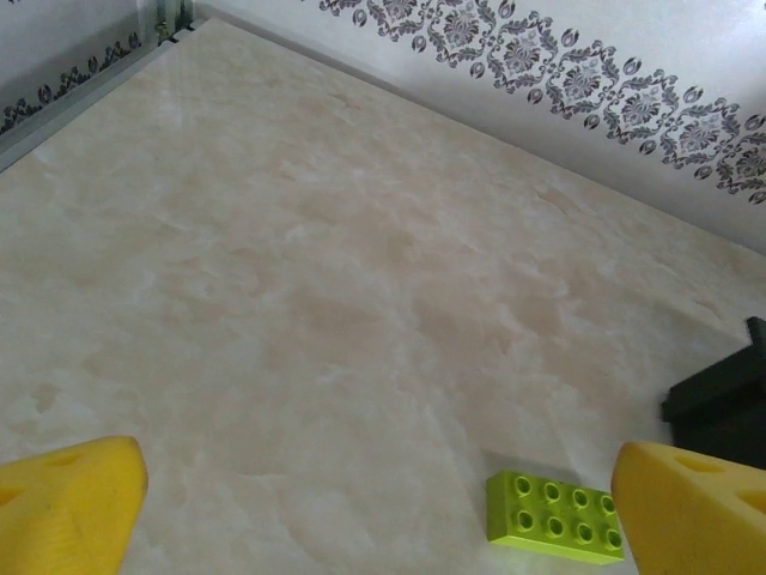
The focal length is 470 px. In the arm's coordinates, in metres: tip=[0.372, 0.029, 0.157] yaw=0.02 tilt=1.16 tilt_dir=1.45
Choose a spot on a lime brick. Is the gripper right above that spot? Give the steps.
Lime brick: pixel (554, 515)
Where the gripper would land: (272, 571)
Gap right in the picture ≈ 0.129 m
Gap up in the picture ≈ 0.026 m
Picture right, in the arm's axes = (cos(yaw), sin(yaw)) = (cos(0.02), sin(0.02)) = (1.000, 0.020)
Picture up, in the arm's axes = (-sin(yaw), cos(yaw)) = (-0.020, 1.000)
Move = gap right × picture right + gap up × picture up = 0.129 × (1.000, 0.020) + 0.026 × (-0.020, 1.000) = (0.128, 0.029) m
Goal = tip + move = (0.372, 0.029) + (0.128, 0.029) = (0.500, 0.058) m
Distance to move = √(0.128² + 0.029²) = 0.131 m
Lined up (within 0.02 m)? 0.131 ≥ 0.02, so no
